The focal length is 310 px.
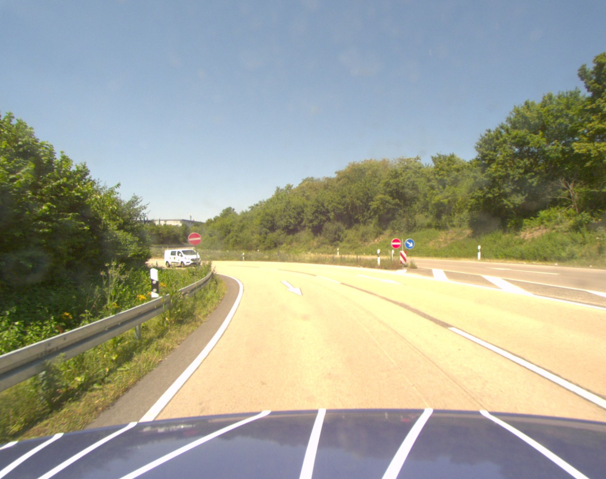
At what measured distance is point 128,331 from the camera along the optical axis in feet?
16.5

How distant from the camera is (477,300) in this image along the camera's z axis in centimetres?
827

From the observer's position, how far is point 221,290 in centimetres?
1348

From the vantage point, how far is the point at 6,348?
4.90 m

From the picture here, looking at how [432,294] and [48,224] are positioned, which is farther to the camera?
[432,294]

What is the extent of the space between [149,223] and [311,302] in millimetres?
12579

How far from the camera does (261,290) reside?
13.1 m

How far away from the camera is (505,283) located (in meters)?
10.9

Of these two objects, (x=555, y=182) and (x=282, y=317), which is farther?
(x=555, y=182)

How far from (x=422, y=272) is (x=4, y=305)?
1564 cm

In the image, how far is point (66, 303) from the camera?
728cm

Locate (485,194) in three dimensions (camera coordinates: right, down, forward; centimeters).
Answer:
(1687, -412, 2790)

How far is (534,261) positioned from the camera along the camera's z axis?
19697 millimetres

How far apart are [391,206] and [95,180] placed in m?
36.5

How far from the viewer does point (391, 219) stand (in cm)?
4854

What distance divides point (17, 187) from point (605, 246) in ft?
79.8

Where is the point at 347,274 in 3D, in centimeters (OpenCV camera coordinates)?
(260, 198, 1733)

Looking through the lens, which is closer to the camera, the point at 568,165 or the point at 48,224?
the point at 48,224

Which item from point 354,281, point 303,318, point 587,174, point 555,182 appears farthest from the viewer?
point 555,182

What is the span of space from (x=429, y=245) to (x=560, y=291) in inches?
1072

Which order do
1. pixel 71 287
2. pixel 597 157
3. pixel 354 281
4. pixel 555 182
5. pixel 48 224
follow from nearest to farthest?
pixel 48 224
pixel 71 287
pixel 354 281
pixel 597 157
pixel 555 182

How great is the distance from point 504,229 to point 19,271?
33641mm

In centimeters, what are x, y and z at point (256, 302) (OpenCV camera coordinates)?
(-143, 203, 1018)
